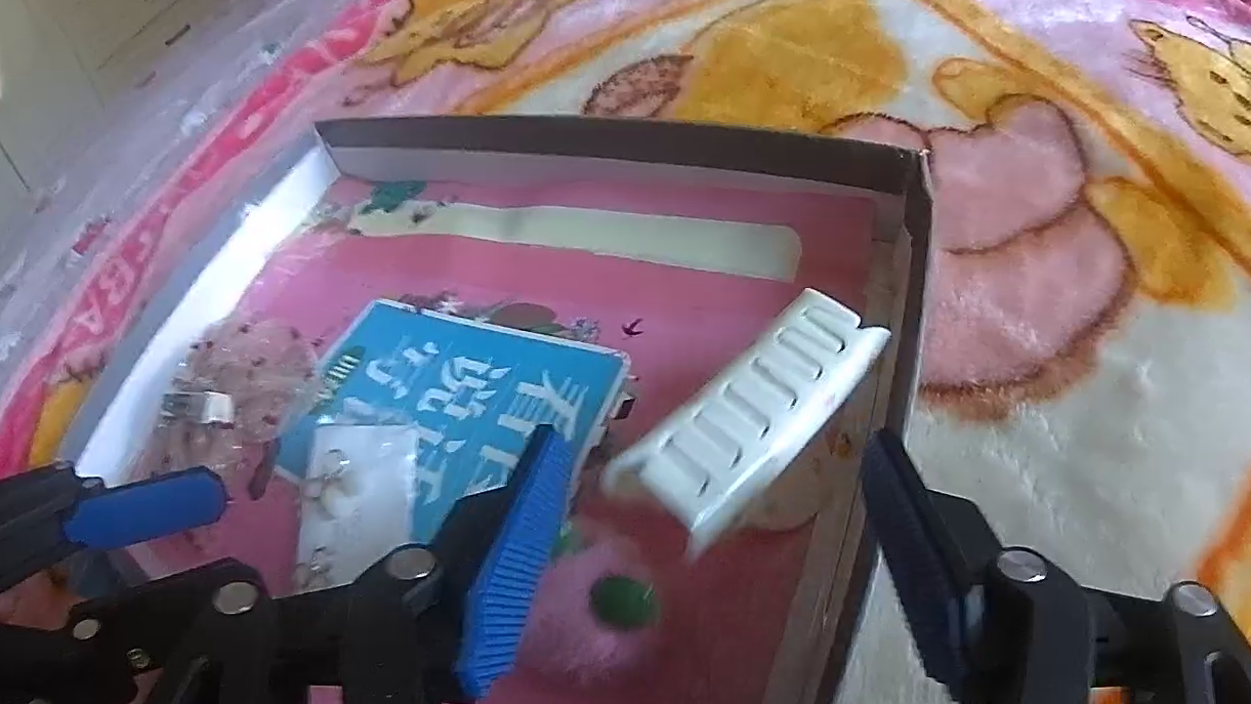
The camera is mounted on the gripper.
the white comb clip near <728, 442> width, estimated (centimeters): 3
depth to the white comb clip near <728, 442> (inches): 5
